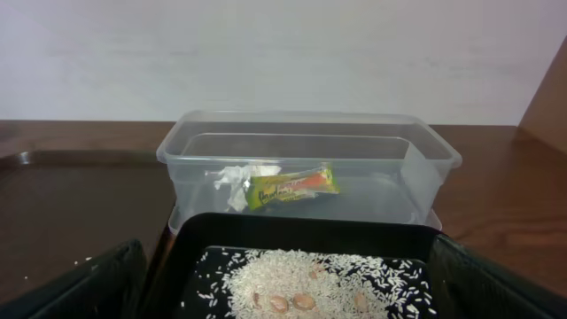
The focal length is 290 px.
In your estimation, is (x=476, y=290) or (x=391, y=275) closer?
(x=476, y=290)

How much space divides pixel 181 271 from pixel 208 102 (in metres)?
0.396

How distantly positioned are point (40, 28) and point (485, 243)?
2.534 feet

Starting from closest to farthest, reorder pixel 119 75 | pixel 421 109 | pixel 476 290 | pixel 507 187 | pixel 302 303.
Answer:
pixel 476 290, pixel 302 303, pixel 507 187, pixel 119 75, pixel 421 109

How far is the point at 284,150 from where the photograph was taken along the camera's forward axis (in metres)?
0.414

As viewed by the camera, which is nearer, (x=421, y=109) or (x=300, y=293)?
(x=300, y=293)

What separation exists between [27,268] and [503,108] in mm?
832

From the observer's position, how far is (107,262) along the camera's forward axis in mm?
78

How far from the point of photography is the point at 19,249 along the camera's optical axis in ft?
0.998

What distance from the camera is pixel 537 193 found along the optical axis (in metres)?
0.419

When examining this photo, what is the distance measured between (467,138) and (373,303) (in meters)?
0.463

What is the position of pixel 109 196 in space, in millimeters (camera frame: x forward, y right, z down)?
(385, -231, 51)

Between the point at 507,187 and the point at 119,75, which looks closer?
the point at 507,187

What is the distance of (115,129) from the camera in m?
0.574

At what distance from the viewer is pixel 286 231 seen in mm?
305

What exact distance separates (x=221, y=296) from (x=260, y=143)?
20.8cm

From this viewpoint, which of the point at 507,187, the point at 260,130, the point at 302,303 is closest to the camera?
the point at 302,303

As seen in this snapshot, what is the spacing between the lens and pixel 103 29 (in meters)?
0.517

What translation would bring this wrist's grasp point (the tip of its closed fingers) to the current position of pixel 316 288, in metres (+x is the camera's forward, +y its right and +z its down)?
(0.178, 0.034, 0.089)

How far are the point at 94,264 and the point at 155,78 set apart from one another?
56.3 centimetres

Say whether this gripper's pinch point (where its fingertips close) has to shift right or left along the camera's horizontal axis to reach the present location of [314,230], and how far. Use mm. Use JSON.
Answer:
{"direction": "right", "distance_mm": 35}

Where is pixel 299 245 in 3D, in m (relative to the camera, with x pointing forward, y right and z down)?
(0.311, 0.020, 0.095)

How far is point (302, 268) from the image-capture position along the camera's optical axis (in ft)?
0.958

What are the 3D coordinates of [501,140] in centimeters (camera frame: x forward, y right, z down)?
(57.2, 44.4, -3.6)

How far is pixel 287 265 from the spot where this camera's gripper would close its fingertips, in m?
0.214

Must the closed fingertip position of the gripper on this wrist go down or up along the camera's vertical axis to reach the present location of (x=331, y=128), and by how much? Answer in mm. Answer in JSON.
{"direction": "up", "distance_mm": 77}

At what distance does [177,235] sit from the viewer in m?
0.279
